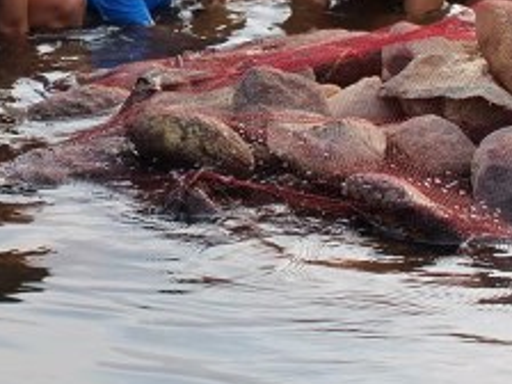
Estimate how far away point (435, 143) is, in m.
3.213
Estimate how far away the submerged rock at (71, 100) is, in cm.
404.7
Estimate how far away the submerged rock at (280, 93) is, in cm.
360.0
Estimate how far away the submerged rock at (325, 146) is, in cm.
319.9
